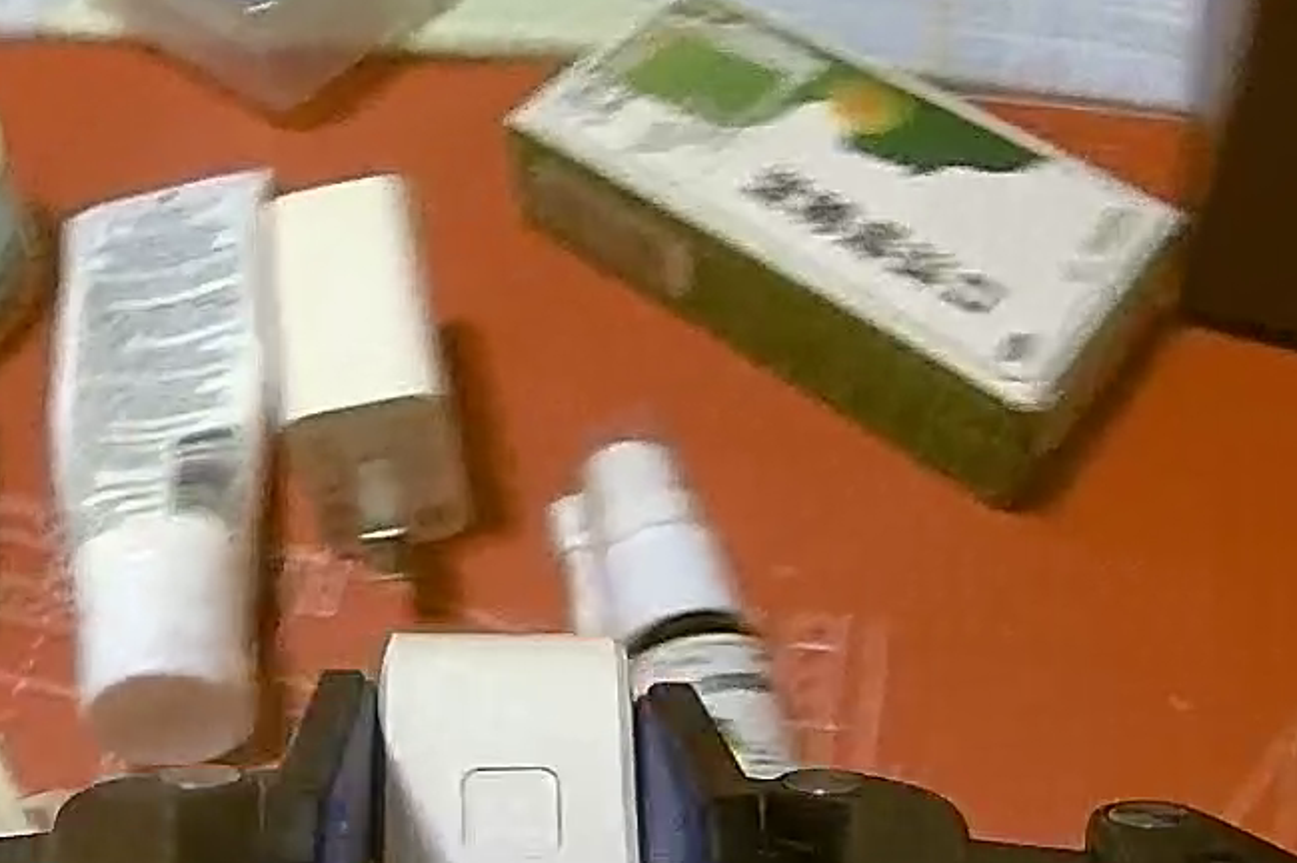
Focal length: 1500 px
How wide is the white plug adapter at pixel (370, 440) from the gripper's point of view? -> roughly 1.1 inches
How much distance separates the camera from the white plug adapter at pixel (370, 440)? -> roughly 9.3 inches
The white plug adapter at pixel (370, 440), length end to end? -> roughly 2.6 inches
